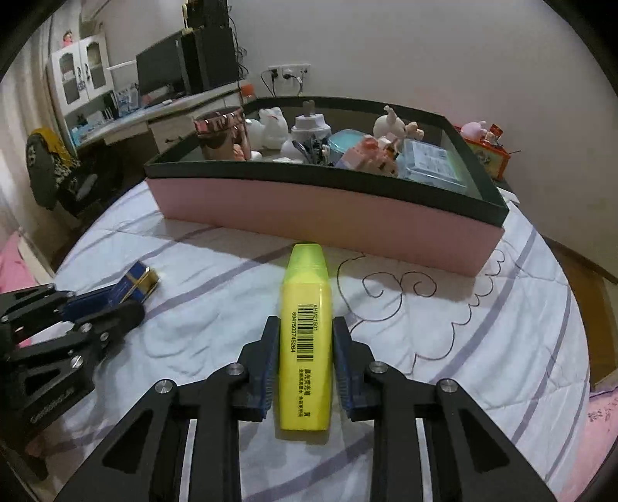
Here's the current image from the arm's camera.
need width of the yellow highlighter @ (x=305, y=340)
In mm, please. About 22 mm
